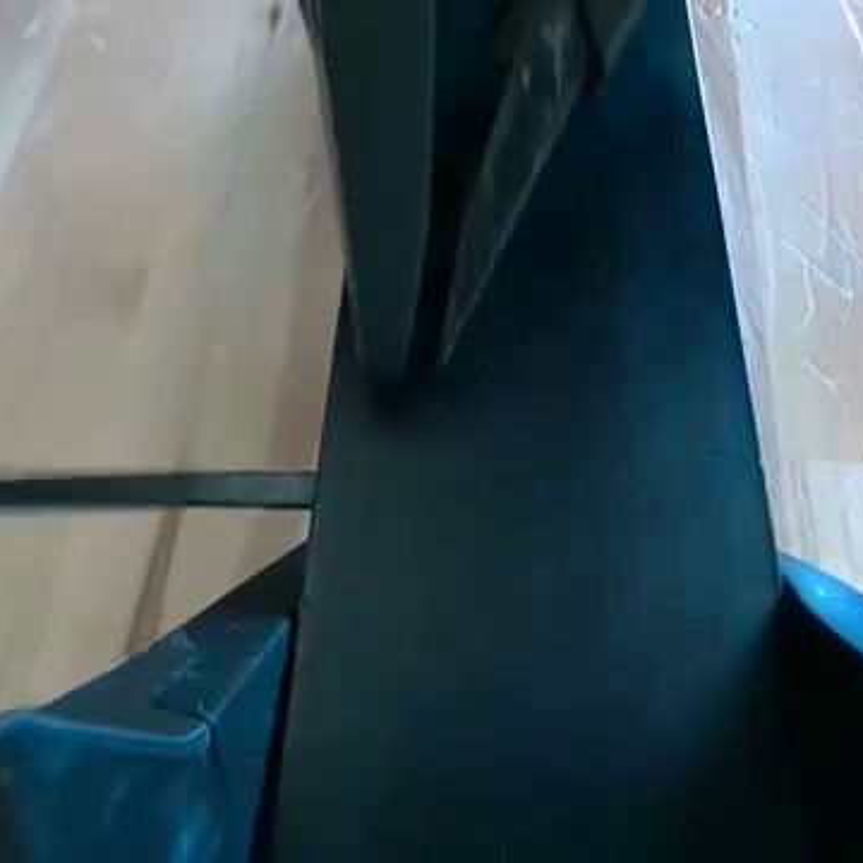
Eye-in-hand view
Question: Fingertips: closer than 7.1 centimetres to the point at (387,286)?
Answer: Yep

